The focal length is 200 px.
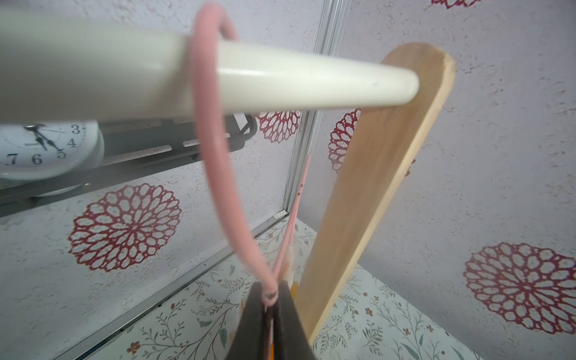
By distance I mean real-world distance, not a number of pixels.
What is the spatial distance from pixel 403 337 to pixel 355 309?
10.5 cm

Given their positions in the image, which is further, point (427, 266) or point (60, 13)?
point (427, 266)

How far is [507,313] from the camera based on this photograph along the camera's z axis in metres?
0.400

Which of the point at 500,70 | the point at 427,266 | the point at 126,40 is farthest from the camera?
the point at 427,266

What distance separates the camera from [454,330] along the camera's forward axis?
1.545 feet

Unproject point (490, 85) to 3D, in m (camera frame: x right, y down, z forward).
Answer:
(0.366, -0.147, 0.339)

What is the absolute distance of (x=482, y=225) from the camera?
1.294 feet

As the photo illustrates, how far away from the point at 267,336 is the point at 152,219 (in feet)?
1.275

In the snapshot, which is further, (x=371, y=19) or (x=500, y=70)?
(x=371, y=19)

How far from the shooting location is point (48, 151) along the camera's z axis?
0.531ft

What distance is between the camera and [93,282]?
34.6 cm

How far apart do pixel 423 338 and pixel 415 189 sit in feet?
1.014

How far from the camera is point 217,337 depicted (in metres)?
0.379

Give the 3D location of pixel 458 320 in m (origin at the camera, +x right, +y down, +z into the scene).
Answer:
(0.424, 0.307, 0.461)

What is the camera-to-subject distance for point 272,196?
65.4 cm

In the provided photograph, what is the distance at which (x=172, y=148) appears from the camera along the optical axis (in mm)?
261

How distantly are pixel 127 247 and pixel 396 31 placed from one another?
64.7cm

